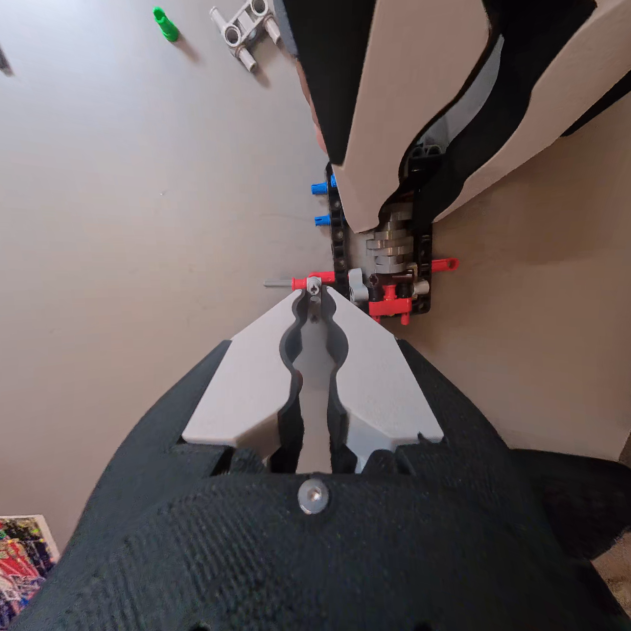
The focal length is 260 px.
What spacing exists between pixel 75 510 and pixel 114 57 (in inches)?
12.16

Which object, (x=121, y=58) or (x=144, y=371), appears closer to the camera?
(x=121, y=58)

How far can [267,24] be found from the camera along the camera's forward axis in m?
0.116

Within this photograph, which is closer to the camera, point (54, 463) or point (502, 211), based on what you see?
point (502, 211)

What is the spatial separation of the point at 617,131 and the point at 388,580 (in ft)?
0.762

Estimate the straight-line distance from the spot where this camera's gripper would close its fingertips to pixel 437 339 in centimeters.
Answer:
9.4

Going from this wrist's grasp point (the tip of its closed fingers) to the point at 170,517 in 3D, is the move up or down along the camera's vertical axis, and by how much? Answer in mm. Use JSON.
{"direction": "down", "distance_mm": 50}

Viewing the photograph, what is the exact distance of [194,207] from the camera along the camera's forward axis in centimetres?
14.4

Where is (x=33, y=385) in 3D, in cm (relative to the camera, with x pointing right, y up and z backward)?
(-18.5, -4.6, -17.4)

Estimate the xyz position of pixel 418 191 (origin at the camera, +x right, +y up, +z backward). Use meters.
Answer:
(0.047, 0.057, -0.122)

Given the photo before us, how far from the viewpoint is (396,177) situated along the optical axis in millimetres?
86

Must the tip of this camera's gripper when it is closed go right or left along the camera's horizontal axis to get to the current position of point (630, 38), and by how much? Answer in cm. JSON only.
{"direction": "right", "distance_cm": 6.7}

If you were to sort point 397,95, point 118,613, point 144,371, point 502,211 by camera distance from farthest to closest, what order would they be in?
point 144,371, point 502,211, point 397,95, point 118,613

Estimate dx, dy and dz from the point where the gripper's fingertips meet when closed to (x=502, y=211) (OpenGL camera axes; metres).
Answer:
(0.109, 0.047, -0.003)

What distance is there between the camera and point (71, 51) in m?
0.119

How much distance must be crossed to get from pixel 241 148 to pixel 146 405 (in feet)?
0.578

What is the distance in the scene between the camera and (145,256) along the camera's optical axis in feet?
0.496

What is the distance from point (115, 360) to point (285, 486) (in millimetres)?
173

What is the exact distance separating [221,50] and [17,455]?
0.292 meters

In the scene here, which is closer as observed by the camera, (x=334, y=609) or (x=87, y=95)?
(x=334, y=609)

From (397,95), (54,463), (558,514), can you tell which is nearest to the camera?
(397,95)

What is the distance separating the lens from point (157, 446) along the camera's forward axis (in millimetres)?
62

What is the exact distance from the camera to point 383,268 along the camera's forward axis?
13.3cm

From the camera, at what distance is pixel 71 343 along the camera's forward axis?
166 millimetres

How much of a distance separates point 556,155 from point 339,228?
126 mm

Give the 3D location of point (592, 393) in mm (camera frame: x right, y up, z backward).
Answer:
(218, -61, -208)

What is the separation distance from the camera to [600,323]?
0.186 metres
